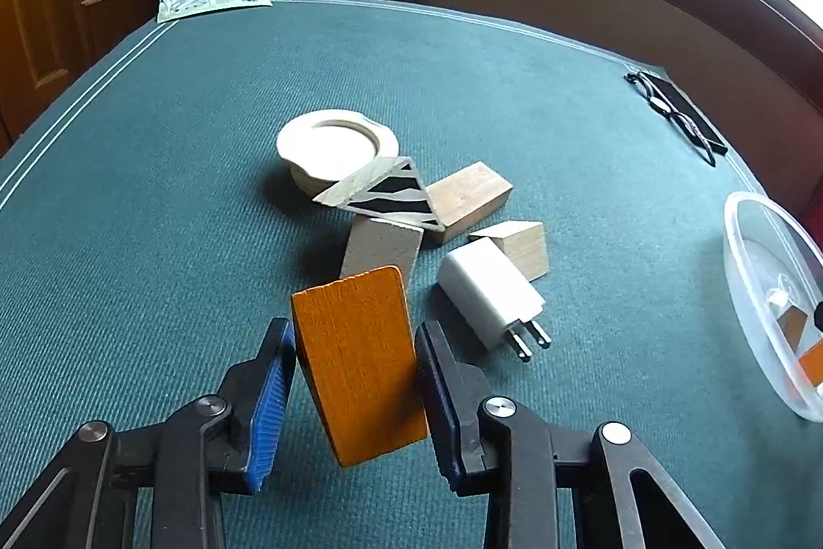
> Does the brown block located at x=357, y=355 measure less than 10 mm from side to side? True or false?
False
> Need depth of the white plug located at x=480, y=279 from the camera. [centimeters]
16.0 cm
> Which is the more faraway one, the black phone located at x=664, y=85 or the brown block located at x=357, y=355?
The black phone
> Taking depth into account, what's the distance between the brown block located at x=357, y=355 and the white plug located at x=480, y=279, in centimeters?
8.2 cm
